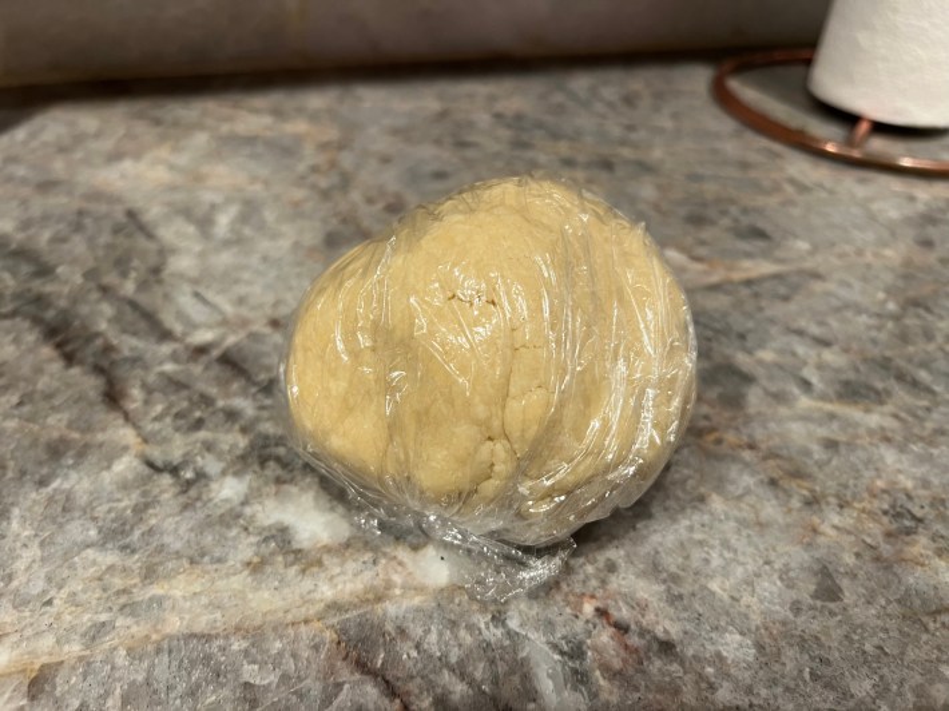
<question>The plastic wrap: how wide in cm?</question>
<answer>around 12.5 centimeters</answer>
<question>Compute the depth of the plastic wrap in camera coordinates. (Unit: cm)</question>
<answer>around 32.7 centimeters</answer>
